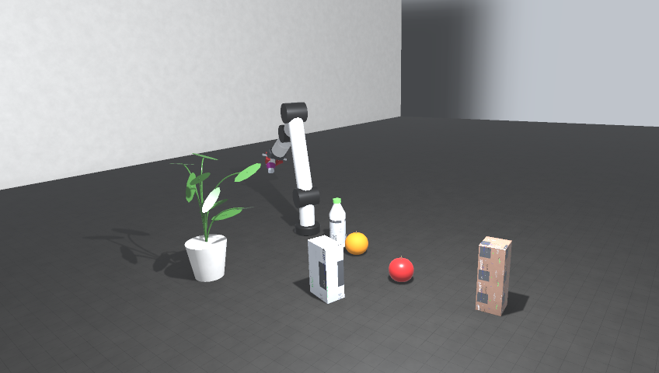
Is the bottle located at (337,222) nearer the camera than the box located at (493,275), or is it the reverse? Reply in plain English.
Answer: The box is the nearer one.
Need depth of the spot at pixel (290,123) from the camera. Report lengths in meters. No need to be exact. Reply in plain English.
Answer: Approximately 1.7 m.
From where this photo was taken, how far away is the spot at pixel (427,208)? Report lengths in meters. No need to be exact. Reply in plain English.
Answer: About 2.0 m.
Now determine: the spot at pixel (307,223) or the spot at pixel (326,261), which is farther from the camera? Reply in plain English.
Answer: I'd go with the spot at pixel (307,223).
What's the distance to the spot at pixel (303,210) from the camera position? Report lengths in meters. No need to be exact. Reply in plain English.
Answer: Estimated at 1.7 m.
